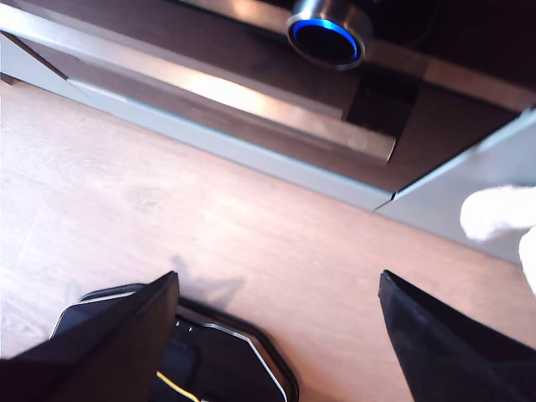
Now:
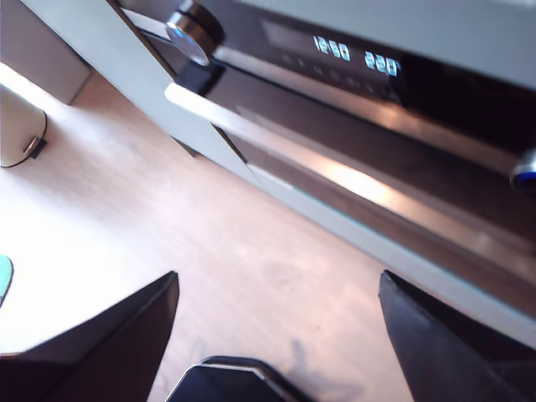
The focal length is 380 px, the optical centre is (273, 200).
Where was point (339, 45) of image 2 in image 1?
out of view
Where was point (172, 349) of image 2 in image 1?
[43, 298]
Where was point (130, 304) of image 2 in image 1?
on the gripper
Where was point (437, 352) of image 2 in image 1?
on the gripper
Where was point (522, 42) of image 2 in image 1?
out of view
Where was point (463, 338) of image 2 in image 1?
on the gripper
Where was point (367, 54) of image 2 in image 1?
out of view
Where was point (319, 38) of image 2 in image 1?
out of view
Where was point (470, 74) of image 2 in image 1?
out of view
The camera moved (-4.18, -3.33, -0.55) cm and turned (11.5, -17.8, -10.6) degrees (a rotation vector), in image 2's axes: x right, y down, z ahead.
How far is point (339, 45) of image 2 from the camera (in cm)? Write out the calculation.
Match in image 1: out of view, so can't triangulate
Depth by eye ≈ 24.5 cm
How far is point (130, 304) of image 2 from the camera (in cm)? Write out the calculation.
Match in image 1: it moves with the camera, so can't triangulate
Depth by eye ≈ 10.3 cm
